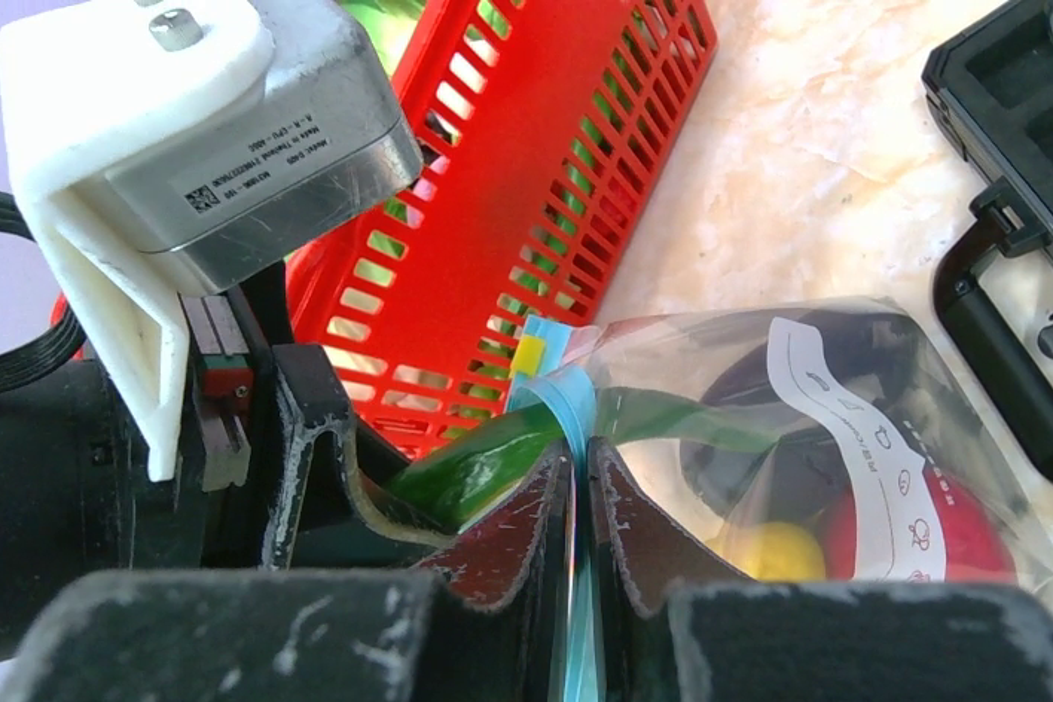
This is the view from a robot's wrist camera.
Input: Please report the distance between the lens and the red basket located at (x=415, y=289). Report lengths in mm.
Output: Approx. 338 millimeters.
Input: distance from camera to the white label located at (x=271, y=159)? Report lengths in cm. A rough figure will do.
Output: Approx. 9 centimeters.
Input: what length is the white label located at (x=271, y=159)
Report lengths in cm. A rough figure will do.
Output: Approx. 2 centimeters.
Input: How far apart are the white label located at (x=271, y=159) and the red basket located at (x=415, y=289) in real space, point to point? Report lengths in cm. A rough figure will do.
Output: Approx. 26 centimeters.
